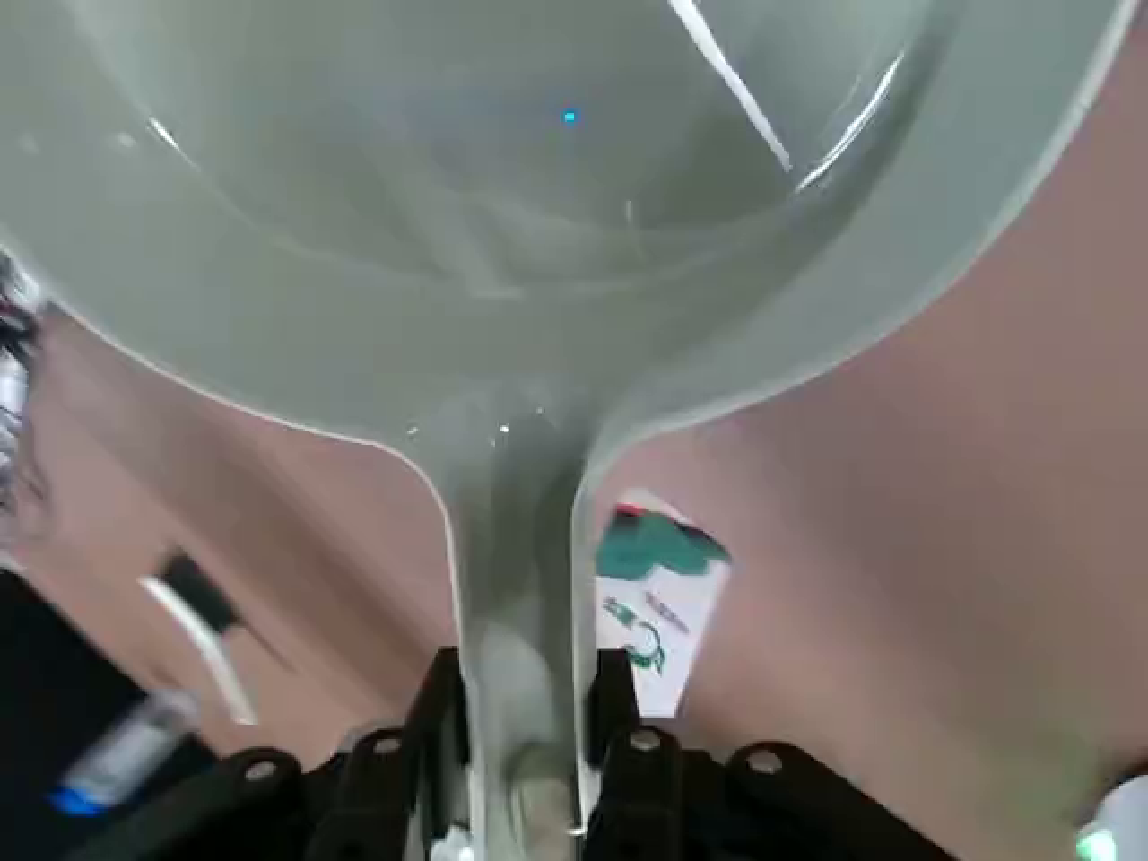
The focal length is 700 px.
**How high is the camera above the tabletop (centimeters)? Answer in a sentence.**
The camera is 42.0 cm above the tabletop.

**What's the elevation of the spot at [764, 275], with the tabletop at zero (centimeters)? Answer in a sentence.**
The spot at [764, 275] is 26.2 cm above the tabletop.

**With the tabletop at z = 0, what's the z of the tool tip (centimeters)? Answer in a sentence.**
To bring its tips level with the tabletop, the hand must descend 33.7 cm.

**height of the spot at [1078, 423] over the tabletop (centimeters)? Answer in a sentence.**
The spot at [1078, 423] is 0.0 cm above the tabletop.

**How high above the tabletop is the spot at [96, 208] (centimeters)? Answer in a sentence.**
The spot at [96, 208] is 32.4 cm above the tabletop.

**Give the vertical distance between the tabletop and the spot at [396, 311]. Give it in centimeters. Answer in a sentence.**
Measured up from the tabletop, the spot at [396, 311] is at 29.1 cm.

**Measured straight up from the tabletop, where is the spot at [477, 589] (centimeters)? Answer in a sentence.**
The spot at [477, 589] is 33.9 cm above the tabletop.

